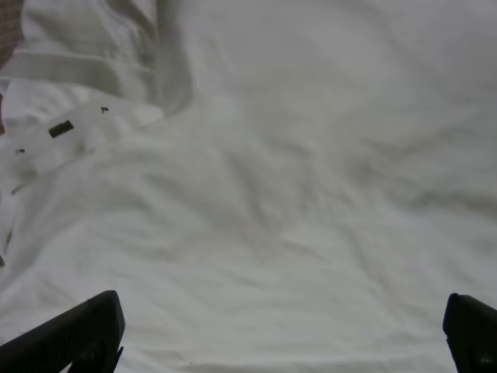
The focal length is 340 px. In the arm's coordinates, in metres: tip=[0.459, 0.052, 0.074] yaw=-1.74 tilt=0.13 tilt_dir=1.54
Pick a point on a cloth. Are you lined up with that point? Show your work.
Cloth: pixel (343, 161)
Spot straight below the gripper: (313, 184)
Gap right in the picture: about 0.014 m
Gap up in the picture: about 0.014 m
Picture right, in the arm's axes = (cos(yaw), sin(yaw)) = (cos(-1.74), sin(-1.74)) = (-0.168, -0.986)
Picture up, in the arm's axes = (-sin(yaw), cos(yaw)) = (0.986, -0.168)
Move = gap right * picture right + gap up * picture up = 0.014 * (-0.168, -0.986) + 0.014 * (0.986, -0.168) = (0.011, -0.016) m
Target = tip + move = (0.459, 0.052) + (0.011, -0.016) = (0.470, 0.036) m
Length of the move = sqrt(0.011^2 + (-0.016)^2) = 0.019 m
Lined up (within 0.02 m)? 0.019 < 0.02, so yes
